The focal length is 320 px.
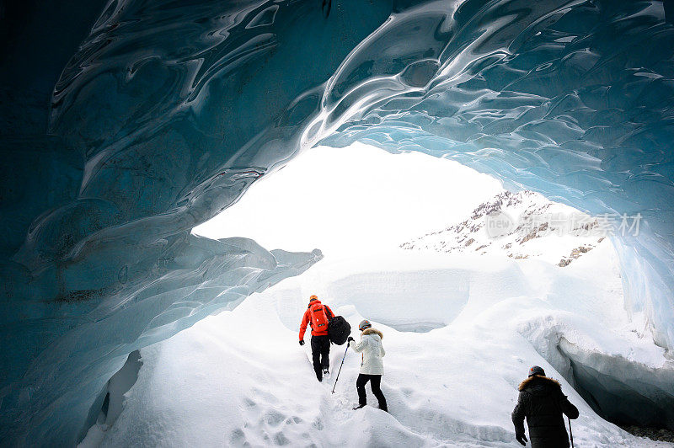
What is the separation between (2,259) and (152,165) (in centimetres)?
106

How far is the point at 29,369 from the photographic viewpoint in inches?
100

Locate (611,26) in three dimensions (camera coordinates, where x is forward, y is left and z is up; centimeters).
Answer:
(293, -247, 178)

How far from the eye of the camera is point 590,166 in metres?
5.16

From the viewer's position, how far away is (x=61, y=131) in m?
1.85

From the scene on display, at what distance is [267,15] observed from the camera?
2.14 m

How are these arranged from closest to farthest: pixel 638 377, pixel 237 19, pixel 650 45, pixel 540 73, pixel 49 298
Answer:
1. pixel 237 19
2. pixel 49 298
3. pixel 650 45
4. pixel 540 73
5. pixel 638 377

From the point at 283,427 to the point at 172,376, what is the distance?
1.79 m

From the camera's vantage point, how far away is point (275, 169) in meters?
4.19

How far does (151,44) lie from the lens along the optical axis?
1875mm

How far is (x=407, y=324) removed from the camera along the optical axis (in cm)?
995

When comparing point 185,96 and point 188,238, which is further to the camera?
point 188,238

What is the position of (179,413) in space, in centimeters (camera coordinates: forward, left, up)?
(379, 185, -222)

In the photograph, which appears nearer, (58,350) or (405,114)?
(58,350)

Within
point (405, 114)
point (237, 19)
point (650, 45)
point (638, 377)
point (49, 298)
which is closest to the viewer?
point (237, 19)

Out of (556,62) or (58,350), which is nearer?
(58,350)

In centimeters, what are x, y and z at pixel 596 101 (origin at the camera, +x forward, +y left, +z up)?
(379, -302, 143)

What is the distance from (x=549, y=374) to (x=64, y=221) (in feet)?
23.9

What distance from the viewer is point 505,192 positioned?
4272cm

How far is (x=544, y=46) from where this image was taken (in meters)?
3.23

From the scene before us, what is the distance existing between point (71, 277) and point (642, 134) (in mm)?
6275

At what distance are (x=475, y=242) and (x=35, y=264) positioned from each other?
125 ft

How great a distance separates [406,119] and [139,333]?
483cm
